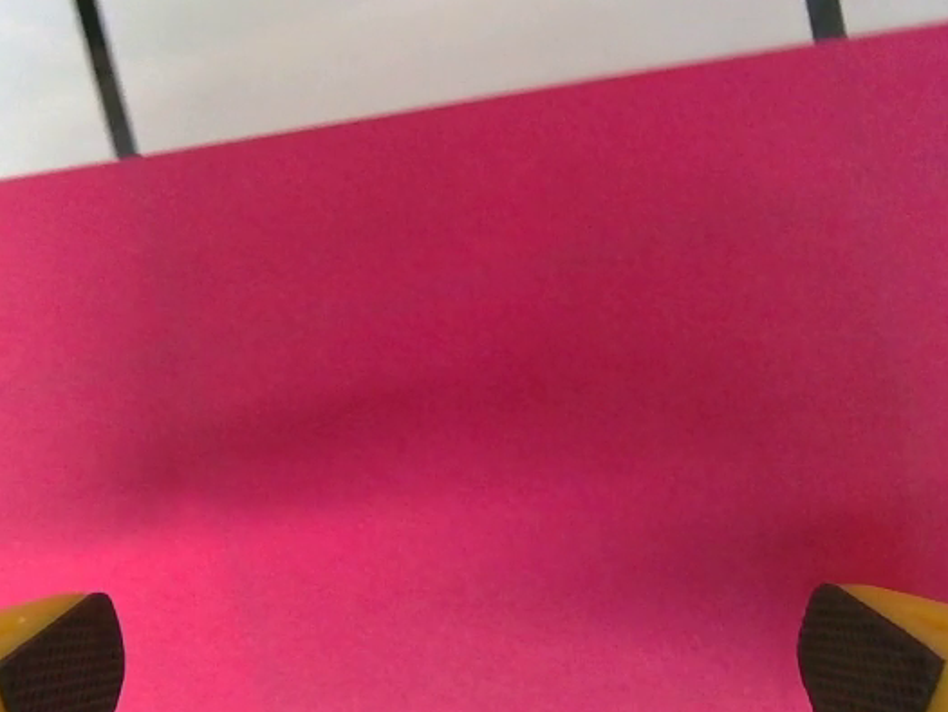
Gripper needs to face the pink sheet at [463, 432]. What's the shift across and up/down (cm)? Move 0.1 cm to the right and 1.6 cm up.
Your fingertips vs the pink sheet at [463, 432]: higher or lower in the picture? In the picture, the fingertips appear lower than the pink sheet at [463, 432].
